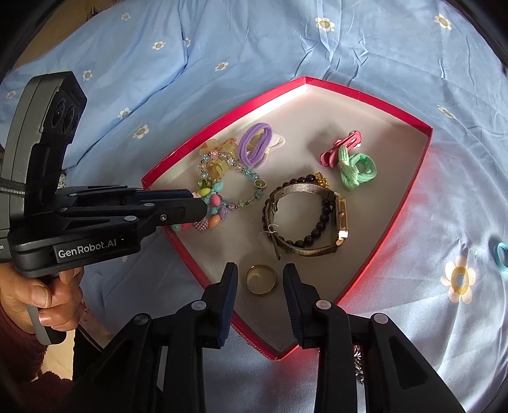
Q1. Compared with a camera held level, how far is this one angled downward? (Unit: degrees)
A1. 52

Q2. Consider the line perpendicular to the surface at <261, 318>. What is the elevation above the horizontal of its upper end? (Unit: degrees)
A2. 88

